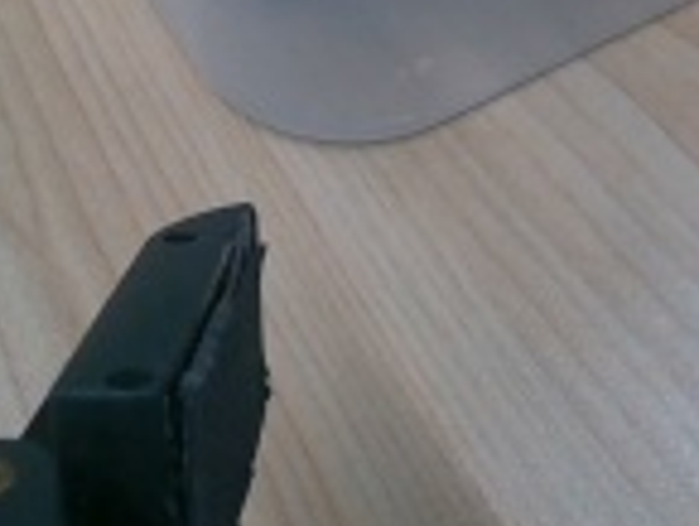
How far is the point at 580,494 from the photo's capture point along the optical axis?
0.14 meters

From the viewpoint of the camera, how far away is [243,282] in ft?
0.29

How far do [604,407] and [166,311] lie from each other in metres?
0.08

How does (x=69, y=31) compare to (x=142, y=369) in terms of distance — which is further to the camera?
(x=69, y=31)

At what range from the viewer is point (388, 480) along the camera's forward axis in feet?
0.46

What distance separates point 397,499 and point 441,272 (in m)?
0.03

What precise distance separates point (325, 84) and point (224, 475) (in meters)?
0.09

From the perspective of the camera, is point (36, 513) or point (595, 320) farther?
point (595, 320)

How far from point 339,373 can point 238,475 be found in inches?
2.42

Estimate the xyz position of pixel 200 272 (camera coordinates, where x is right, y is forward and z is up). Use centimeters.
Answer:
(-1.2, 8.8, -0.1)

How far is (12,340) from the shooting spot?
150mm

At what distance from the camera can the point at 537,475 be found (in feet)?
0.46

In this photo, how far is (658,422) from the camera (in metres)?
0.14

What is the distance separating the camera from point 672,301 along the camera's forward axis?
153mm

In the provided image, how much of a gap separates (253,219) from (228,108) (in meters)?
0.07

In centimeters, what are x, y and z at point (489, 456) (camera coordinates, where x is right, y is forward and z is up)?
(1.9, 14.2, -2.6)

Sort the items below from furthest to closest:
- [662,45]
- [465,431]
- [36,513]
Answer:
[662,45] > [465,431] > [36,513]

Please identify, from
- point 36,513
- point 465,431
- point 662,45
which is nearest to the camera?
point 36,513

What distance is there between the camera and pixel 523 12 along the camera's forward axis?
6.21 inches

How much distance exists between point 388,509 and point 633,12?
0.09 metres

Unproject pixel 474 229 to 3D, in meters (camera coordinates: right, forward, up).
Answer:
(0.019, 0.158, 0.005)

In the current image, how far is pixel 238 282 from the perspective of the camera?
3.50 inches

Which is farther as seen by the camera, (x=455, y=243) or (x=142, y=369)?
(x=455, y=243)
